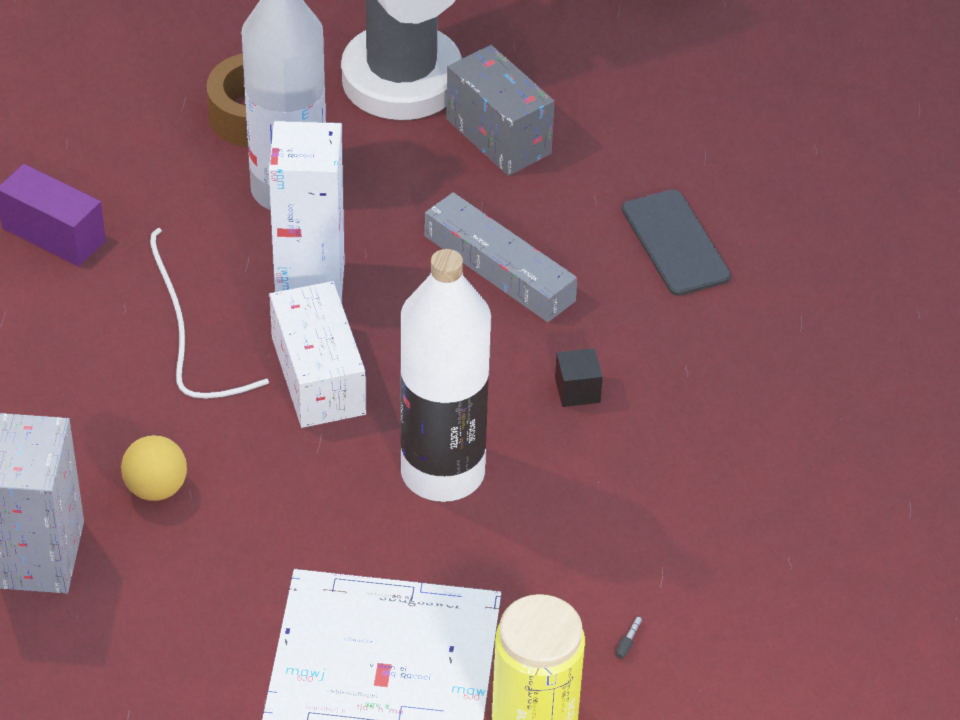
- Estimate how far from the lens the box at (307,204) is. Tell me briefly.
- 276 centimetres or so.
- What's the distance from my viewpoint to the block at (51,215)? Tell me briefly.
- Around 288 centimetres.
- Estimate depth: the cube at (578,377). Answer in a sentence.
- It's roughly 277 centimetres from the lens.
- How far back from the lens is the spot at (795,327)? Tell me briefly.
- Approximately 288 centimetres.
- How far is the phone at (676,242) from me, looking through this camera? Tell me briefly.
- Approximately 295 centimetres.
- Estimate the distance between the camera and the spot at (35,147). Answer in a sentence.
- The depth is 304 centimetres.
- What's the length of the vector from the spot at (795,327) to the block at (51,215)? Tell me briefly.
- Close to 83 centimetres.
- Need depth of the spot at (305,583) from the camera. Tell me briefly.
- Somewhere near 263 centimetres.
